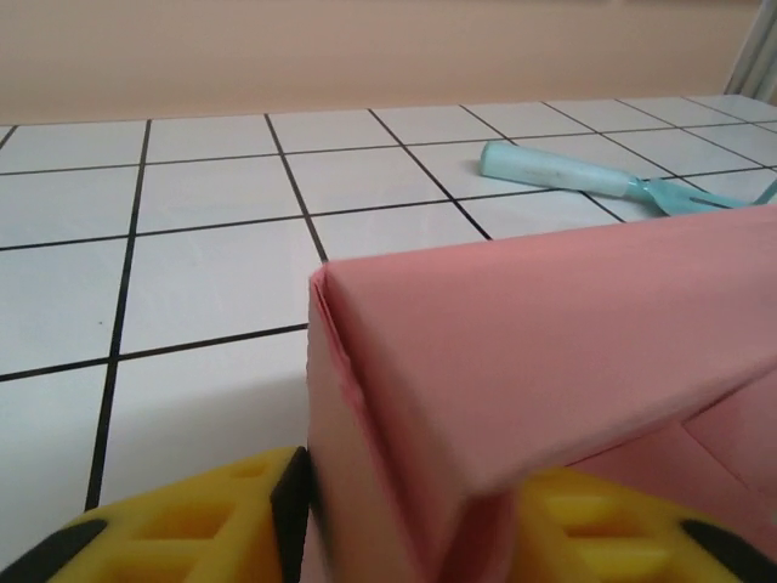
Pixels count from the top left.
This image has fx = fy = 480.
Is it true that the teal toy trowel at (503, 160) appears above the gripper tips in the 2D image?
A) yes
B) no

A)

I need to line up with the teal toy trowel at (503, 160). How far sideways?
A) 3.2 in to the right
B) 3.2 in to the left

A)

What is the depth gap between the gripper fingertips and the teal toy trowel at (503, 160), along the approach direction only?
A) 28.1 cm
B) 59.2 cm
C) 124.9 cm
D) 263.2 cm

A)

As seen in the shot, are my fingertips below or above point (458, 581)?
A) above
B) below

A)

